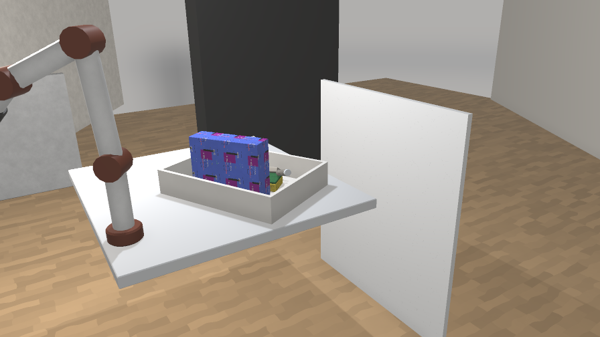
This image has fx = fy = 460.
how far between the box at (231, 160) and pixel (84, 52)
I need it in metres.

0.47 m

Compute the depth of the box at (231, 160) in camera coordinates. I need it in metres.

1.26 m

Note to self: check how much farther pixel (277, 160) is from the camera than pixel (97, 101). I need it in metres.

0.50 m

